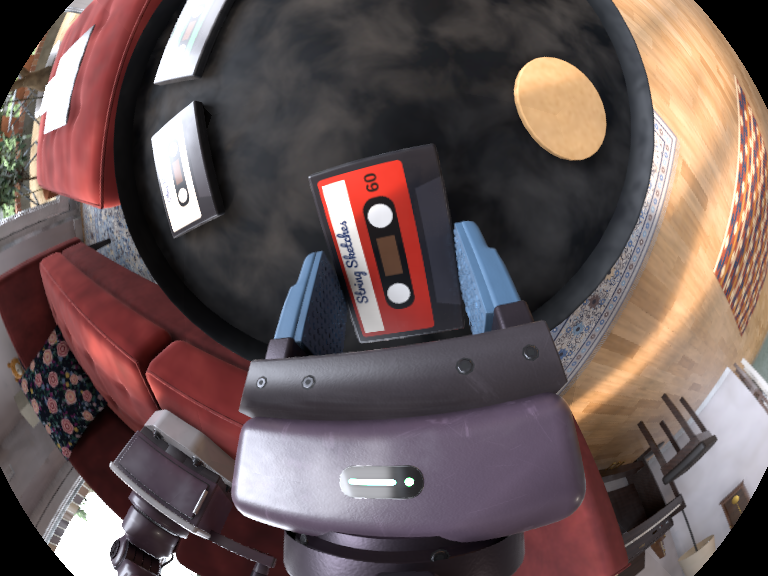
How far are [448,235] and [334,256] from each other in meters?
0.059

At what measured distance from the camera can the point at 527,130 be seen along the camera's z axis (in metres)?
0.122

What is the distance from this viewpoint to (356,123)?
13.4 centimetres

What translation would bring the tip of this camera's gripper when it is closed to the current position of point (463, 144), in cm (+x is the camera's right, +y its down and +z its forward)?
(4.3, -7.5, 0.2)

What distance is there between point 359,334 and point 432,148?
0.108 metres

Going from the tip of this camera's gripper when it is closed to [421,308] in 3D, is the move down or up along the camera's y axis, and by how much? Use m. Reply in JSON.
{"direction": "down", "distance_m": 0.023}

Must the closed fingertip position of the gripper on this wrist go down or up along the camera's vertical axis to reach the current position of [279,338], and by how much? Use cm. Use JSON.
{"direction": "down", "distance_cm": 3.1}

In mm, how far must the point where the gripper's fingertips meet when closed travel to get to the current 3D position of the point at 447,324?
45

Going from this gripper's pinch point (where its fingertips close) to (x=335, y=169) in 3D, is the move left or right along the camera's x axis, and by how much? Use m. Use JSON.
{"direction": "left", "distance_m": 0.029}

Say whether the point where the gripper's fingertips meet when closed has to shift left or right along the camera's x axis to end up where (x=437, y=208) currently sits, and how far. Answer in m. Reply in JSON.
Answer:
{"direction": "right", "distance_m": 0.020}

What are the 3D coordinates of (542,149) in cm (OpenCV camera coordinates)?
(10.3, -9.0, 12.6)

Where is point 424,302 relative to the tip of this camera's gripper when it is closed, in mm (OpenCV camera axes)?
(16, 20, 4)

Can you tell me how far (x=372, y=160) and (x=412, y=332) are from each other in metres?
0.094

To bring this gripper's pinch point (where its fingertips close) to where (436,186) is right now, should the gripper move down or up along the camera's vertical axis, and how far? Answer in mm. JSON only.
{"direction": "up", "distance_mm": 35}

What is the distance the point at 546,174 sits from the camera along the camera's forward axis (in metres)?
0.132

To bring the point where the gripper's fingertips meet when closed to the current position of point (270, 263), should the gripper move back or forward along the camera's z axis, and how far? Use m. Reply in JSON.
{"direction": "forward", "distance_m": 0.047}

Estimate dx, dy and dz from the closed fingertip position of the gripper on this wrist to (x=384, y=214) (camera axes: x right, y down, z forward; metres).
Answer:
(-0.005, -0.023, -0.012)

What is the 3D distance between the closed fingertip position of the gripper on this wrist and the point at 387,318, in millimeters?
31

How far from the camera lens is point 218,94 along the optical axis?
0.410 feet

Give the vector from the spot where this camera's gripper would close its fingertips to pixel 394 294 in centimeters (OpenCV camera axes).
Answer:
(0.0, 1.5, 0.4)
